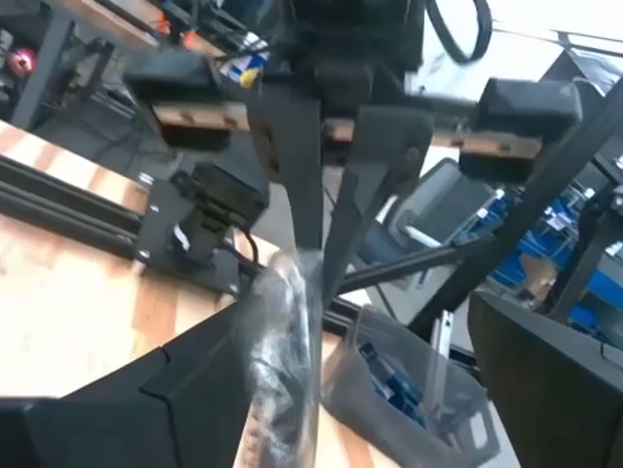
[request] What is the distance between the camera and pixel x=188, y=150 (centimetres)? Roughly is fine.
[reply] Approximately 22 centimetres
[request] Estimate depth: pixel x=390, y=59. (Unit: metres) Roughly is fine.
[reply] Approximately 0.17 metres
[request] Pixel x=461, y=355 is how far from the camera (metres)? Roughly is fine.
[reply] Approximately 0.75 metres
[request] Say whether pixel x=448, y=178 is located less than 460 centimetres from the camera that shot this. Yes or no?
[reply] Yes
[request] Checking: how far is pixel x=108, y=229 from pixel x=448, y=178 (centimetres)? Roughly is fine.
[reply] Approximately 217 centimetres
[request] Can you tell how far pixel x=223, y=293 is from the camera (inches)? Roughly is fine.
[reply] Approximately 20 inches
